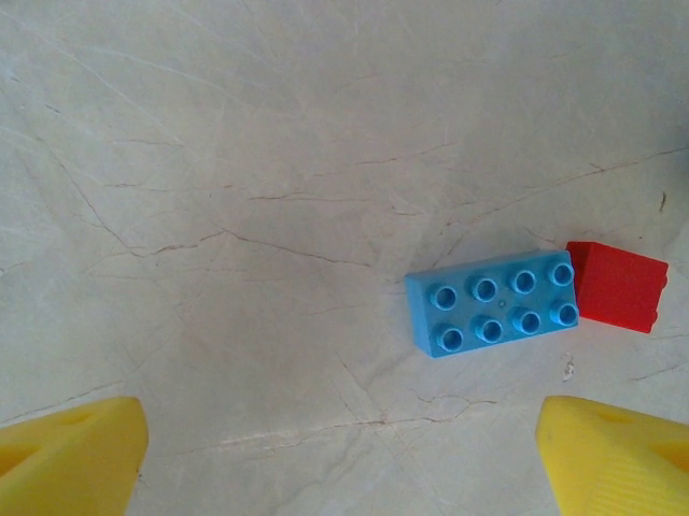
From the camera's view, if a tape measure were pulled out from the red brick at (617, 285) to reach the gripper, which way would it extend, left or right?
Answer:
left
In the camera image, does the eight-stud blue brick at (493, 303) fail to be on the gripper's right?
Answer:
no
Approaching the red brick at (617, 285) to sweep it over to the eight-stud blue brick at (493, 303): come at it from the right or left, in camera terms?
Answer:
right
